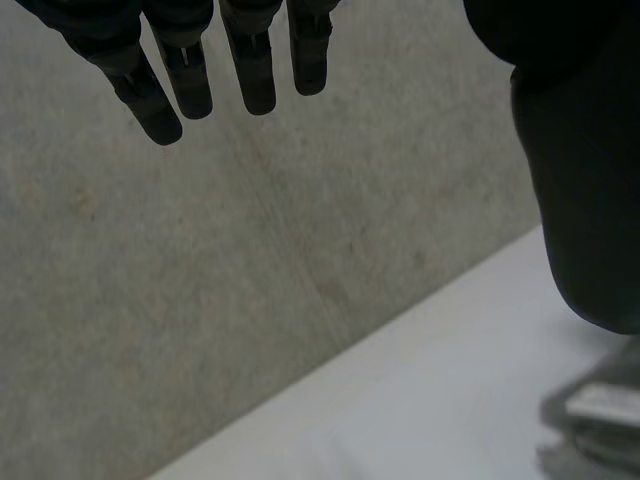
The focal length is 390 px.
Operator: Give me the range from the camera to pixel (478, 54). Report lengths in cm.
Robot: Roughly 80.3 cm from the viewpoint.
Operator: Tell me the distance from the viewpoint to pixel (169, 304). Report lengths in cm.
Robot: I'd estimate 58.7 cm.
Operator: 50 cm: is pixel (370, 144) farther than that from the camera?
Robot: yep
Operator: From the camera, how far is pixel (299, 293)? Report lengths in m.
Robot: It's about 0.646 m away.
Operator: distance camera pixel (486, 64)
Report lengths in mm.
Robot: Somewhere near 807 mm.
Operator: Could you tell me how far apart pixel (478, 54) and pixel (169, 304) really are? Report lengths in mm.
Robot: It comes to 763 mm.
